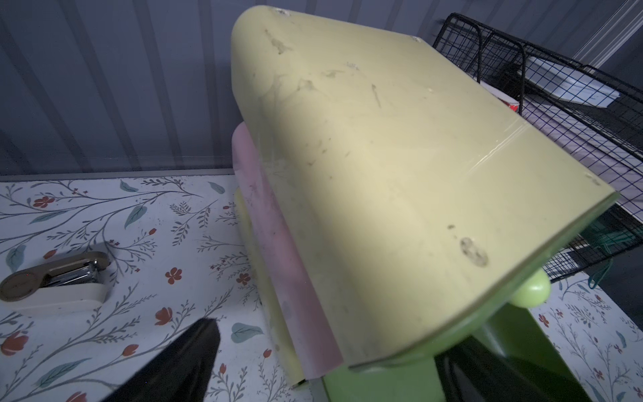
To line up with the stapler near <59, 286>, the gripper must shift left.
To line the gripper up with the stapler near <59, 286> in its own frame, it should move 23.2 centimeters to the left and 6.6 centimeters down.
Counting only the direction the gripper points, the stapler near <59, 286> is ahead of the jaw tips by 8.3 centimeters.
